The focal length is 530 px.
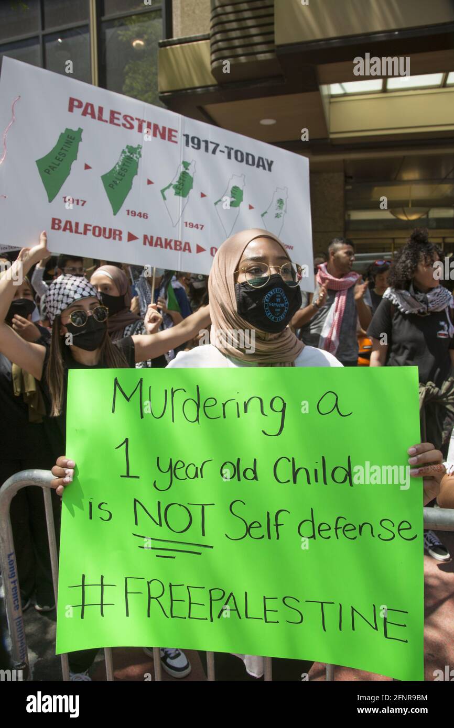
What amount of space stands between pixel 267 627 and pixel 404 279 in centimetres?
309

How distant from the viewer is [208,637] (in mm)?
1412

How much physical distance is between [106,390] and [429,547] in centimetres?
310

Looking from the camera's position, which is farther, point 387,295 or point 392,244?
point 392,244

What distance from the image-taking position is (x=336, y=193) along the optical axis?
11.1 metres

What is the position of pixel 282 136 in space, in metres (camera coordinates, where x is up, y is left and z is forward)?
(4.41, -1.07, 10.22)

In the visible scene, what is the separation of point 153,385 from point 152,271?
1822 mm

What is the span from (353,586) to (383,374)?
55cm

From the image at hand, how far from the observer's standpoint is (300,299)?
1.97 m

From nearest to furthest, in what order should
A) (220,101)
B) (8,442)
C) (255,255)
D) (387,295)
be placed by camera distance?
(255,255) < (8,442) < (387,295) < (220,101)

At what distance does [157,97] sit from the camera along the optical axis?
998 centimetres

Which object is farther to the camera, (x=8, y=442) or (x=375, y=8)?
(x=375, y=8)

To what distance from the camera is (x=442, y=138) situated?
9.58 meters

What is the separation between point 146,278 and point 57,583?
11.9 ft

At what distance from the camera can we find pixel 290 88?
25.9ft

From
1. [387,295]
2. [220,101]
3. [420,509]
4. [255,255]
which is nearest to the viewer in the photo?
[420,509]

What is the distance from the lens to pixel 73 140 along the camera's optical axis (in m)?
2.75

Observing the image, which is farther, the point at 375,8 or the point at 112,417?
the point at 375,8

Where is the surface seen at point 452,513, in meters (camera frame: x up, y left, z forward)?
(-0.40, -0.60, 1.41)

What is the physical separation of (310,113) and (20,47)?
661 centimetres

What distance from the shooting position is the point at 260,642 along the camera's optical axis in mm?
1384

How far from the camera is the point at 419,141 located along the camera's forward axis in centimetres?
964

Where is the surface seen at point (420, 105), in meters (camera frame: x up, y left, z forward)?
(4.69, -3.50, 9.52)
